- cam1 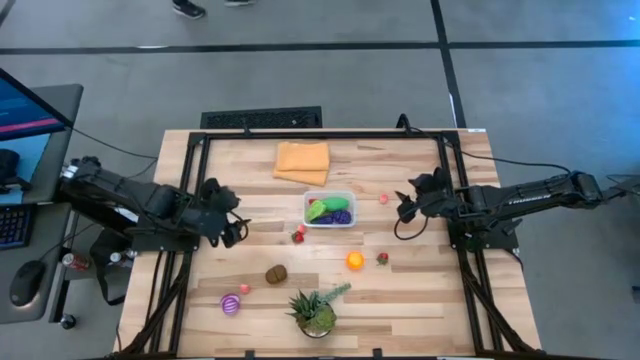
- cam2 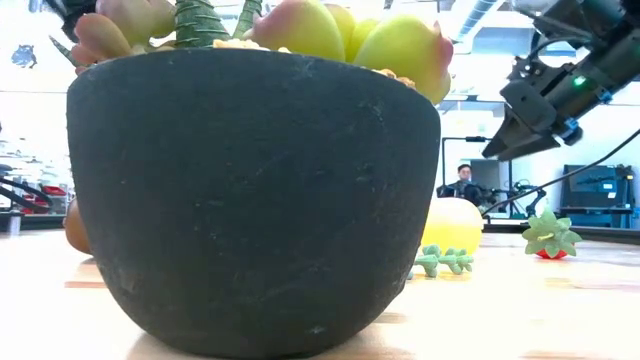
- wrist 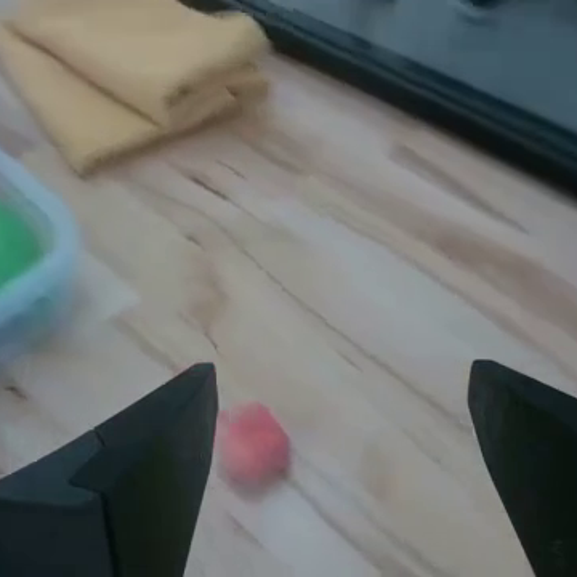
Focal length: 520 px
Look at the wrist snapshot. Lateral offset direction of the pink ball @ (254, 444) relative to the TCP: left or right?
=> Left
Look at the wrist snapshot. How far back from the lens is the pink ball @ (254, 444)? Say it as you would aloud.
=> Two hundred three millimetres
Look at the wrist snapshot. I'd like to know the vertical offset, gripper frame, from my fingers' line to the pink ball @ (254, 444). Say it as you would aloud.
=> Down: seventy-one millimetres
